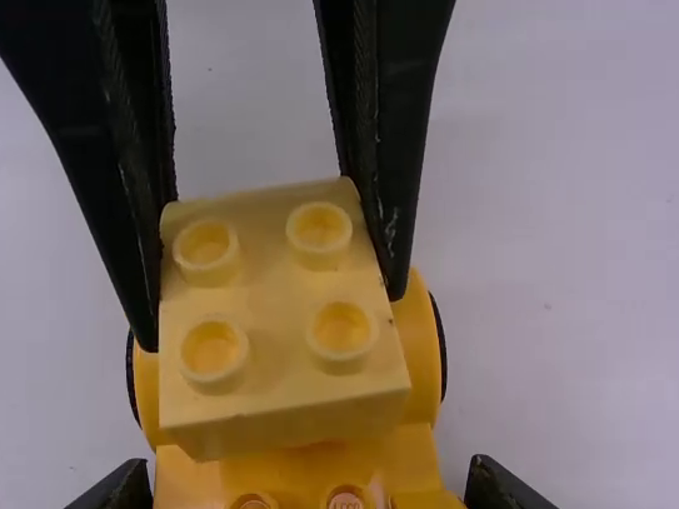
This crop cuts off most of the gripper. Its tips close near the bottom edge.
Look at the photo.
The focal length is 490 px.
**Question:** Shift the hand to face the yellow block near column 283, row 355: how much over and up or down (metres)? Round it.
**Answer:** 0.00 m to the left / 0.03 m up.

